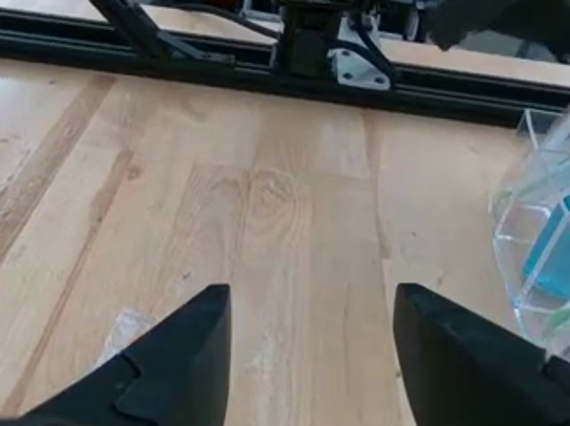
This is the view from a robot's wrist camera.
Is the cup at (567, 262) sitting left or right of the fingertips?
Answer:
Right
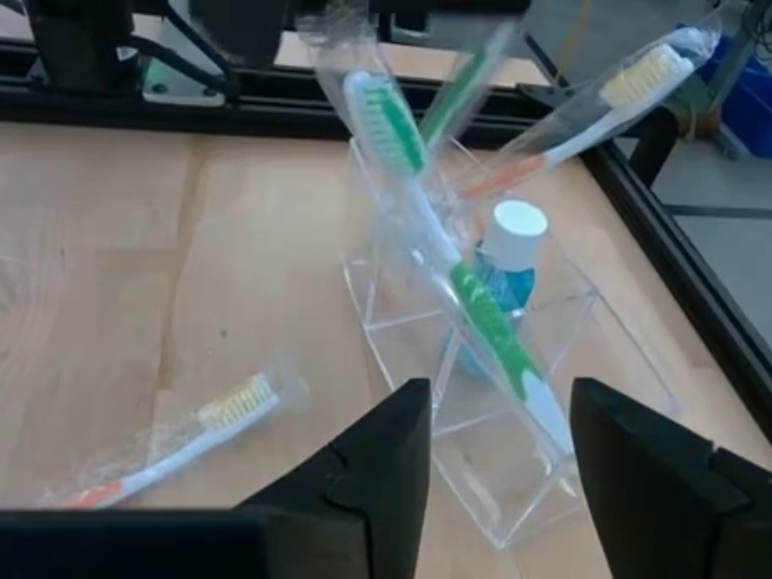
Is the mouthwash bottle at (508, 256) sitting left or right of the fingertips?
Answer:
Right
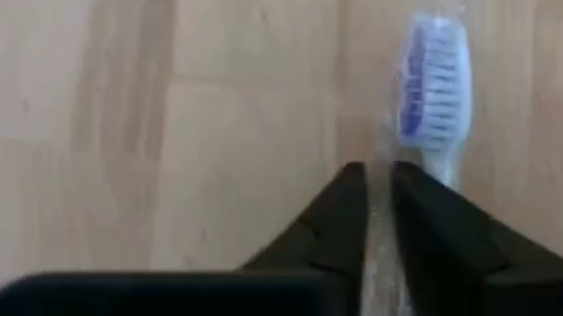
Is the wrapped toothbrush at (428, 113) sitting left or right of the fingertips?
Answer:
Right
